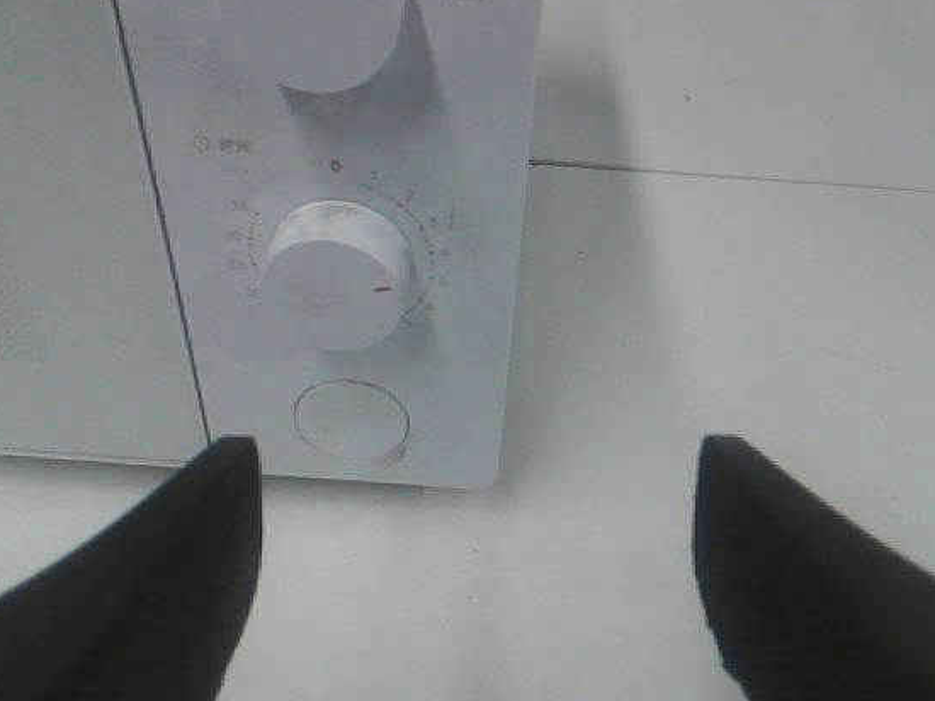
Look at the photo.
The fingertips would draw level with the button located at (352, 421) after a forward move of 0.13 m.
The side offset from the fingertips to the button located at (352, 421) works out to 0.04 m to the left.
